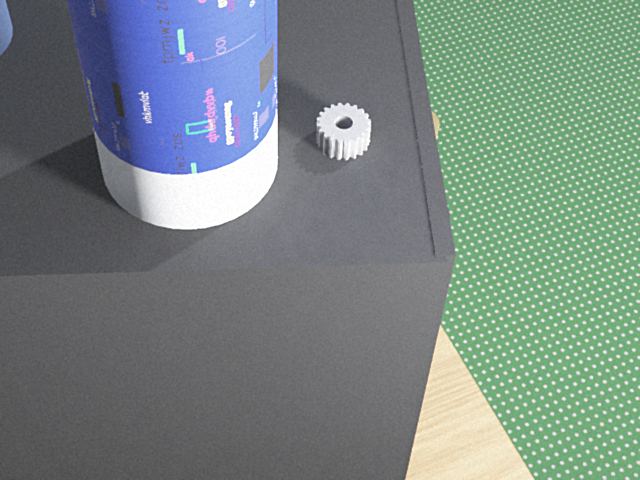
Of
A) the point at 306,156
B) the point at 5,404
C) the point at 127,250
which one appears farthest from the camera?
the point at 5,404

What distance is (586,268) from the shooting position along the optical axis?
2.252 meters

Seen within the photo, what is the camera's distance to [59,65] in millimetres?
575

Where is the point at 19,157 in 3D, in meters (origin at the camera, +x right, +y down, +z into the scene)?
(-0.151, -0.042, 0.535)

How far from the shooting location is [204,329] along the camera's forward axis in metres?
0.538

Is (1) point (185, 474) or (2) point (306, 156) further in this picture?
(1) point (185, 474)

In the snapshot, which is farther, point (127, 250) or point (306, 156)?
point (306, 156)

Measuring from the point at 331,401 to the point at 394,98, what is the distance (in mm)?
176

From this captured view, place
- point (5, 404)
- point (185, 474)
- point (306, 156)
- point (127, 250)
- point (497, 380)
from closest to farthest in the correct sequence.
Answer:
point (127, 250), point (306, 156), point (5, 404), point (185, 474), point (497, 380)

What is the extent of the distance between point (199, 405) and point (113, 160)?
0.174 meters

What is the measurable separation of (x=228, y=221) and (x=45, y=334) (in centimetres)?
11.1

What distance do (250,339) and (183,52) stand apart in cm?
18.1

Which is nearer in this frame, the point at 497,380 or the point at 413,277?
the point at 413,277

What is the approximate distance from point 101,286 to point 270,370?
116 mm

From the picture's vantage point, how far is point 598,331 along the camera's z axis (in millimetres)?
2158

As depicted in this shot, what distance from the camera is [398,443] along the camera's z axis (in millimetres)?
657

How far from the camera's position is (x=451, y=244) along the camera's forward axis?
1.671 ft

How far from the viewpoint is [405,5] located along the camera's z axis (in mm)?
611

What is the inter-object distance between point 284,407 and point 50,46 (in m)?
0.241

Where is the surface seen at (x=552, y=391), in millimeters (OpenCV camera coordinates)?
(453, 295, 2071)

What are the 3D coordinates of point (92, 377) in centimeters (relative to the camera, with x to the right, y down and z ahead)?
(-12.2, 7.4, 57.0)

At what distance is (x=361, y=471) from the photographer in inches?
27.04

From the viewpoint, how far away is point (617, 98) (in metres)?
2.558
